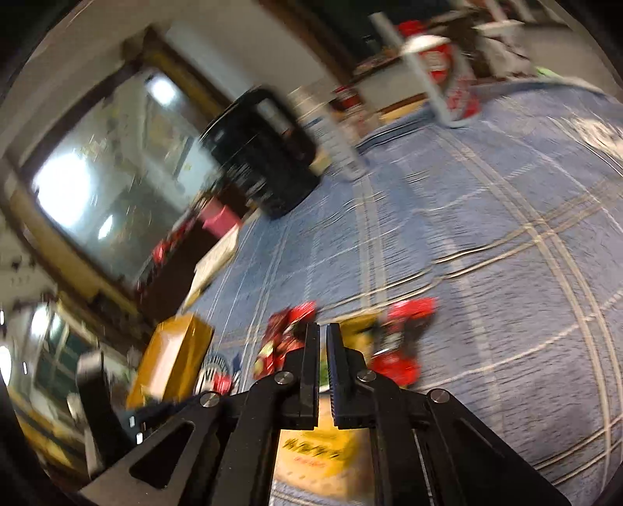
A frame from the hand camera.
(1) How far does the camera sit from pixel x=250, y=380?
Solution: Seen from the camera, pixel x=250, y=380 lies at a depth of 21.8 cm.
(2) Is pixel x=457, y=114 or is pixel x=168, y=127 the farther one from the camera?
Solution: Comparing pixel x=168, y=127 and pixel x=457, y=114, the more distant object is pixel x=168, y=127.
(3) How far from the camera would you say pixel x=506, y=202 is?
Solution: Along the camera's viewing axis, pixel x=506, y=202 is 15.4 cm out.
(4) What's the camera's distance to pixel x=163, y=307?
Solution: The distance between the lens and pixel x=163, y=307 is 122.4 cm.
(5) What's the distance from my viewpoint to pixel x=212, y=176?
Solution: The distance between the camera and pixel x=212, y=176 comes out to 150.3 cm.
